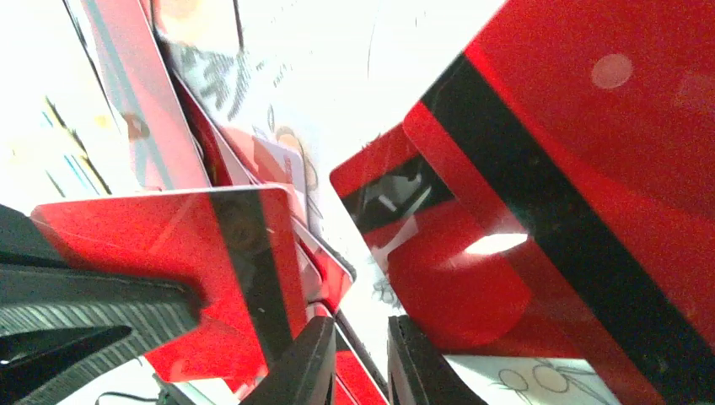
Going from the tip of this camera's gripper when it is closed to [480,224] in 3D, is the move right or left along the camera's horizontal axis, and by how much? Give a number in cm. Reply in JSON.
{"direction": "right", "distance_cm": 2.0}

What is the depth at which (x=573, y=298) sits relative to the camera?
6.0cm

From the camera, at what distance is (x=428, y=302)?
0.085 meters

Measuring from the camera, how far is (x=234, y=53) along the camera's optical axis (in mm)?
94

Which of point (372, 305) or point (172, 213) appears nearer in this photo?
point (172, 213)

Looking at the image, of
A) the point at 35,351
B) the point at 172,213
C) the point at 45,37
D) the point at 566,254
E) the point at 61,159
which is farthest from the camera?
the point at 61,159

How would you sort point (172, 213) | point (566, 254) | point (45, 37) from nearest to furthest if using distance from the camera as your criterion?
point (566, 254) < point (172, 213) < point (45, 37)

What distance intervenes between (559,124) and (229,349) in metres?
0.106

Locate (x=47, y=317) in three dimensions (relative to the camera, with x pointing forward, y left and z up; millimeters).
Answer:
(80, 70, -25)

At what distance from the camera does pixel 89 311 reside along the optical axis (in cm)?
8.3

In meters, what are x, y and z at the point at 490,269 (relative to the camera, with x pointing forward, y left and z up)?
(0.069, -0.025, -0.012)

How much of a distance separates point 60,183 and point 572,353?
0.420 metres

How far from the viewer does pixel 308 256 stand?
0.110m

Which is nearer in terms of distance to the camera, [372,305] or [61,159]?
[372,305]

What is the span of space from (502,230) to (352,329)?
0.219 ft

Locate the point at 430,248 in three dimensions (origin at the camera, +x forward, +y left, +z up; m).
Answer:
(0.077, -0.015, -0.009)

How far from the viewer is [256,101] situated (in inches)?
3.82

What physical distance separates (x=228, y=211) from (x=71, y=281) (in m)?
0.041

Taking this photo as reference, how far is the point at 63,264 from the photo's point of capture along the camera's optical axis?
0.086 metres

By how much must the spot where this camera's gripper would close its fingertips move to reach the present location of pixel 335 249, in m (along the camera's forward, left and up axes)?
(0.006, 0.009, 0.022)

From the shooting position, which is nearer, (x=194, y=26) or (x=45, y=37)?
(x=194, y=26)

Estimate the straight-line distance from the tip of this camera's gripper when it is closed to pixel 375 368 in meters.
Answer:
0.027

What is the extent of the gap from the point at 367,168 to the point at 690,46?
0.178ft

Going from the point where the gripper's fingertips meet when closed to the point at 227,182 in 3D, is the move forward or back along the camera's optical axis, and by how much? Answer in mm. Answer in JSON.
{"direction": "forward", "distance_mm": 32}

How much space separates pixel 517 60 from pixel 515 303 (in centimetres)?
4.4

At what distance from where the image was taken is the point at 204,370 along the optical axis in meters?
0.117

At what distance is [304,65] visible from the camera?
0.262 ft
